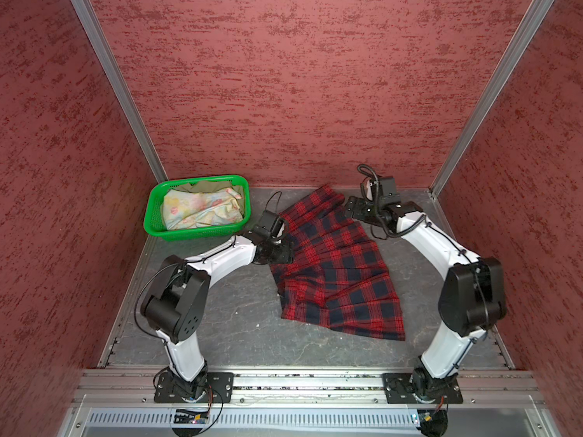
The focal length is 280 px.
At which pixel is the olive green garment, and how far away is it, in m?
(201, 187), 1.132 m
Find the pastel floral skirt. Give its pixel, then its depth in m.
(213, 206), 1.068 m
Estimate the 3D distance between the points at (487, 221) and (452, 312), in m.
0.60
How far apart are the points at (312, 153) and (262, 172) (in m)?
0.24
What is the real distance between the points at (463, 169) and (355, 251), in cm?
55.1
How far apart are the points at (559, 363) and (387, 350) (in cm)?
40.5
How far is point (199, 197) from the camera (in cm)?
111.5
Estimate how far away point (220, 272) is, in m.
0.56
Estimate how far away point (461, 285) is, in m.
0.48
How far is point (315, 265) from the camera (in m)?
0.98
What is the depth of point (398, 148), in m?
1.12
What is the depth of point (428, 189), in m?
1.28
